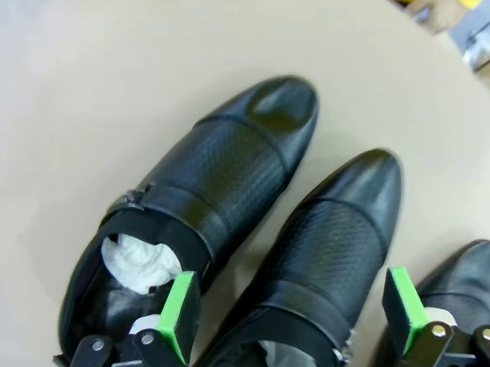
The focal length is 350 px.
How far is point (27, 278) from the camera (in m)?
0.23
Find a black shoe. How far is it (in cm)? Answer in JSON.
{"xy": [300, 305], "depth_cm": 18.9}
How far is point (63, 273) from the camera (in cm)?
23.8
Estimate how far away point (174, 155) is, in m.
0.21
